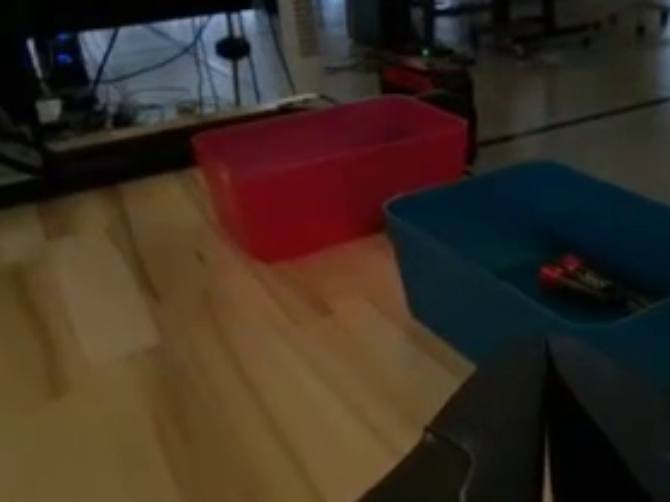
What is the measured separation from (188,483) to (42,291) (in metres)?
0.247

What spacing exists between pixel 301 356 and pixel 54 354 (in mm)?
147

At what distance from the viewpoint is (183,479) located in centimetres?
36.2

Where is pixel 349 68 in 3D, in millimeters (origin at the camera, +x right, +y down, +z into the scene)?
(88, -957, 4098)

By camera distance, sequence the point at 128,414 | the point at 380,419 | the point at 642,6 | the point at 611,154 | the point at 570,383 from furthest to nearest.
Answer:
the point at 642,6 → the point at 611,154 → the point at 128,414 → the point at 380,419 → the point at 570,383

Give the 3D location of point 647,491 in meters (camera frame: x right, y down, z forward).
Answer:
(0.025, 0.020, 0.060)

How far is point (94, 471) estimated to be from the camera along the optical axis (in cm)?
37.7

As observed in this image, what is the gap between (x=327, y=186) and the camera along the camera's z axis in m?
0.549

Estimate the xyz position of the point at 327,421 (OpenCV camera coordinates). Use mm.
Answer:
(-2, 83, 385)

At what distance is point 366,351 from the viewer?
0.437m

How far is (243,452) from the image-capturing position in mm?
373

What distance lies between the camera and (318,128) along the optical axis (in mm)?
657

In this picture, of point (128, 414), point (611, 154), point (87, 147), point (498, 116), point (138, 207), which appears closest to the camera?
point (128, 414)

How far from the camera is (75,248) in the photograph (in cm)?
61.9

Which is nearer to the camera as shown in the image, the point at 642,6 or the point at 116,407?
the point at 116,407

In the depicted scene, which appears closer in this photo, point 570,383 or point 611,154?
point 570,383

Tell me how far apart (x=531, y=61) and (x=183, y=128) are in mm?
3793

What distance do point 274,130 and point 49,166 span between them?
22.9cm

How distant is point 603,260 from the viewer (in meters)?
0.456

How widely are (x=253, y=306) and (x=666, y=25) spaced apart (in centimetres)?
470.8

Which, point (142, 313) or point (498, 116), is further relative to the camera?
point (498, 116)

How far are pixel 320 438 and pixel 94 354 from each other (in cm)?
16.7

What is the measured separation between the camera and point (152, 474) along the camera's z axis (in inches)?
14.51
